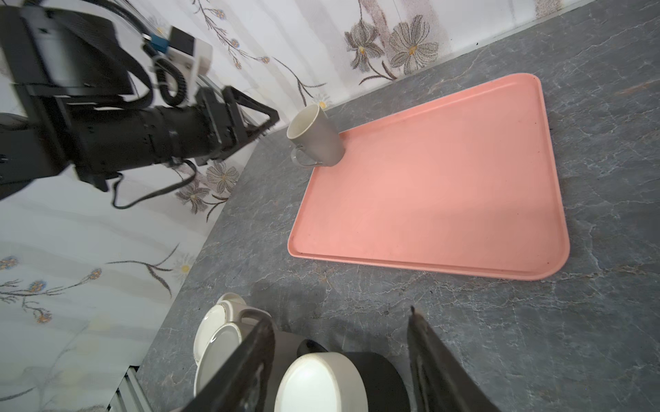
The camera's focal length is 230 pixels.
<question>To get to the pink tray located at [438, 195] in this view, which way must the mug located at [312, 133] slide, left or right?</question>
<answer>right</answer>
<question>In the image, should the mug move up or down to reach the pink tray located at [438, 195]?</question>
<answer>down</answer>
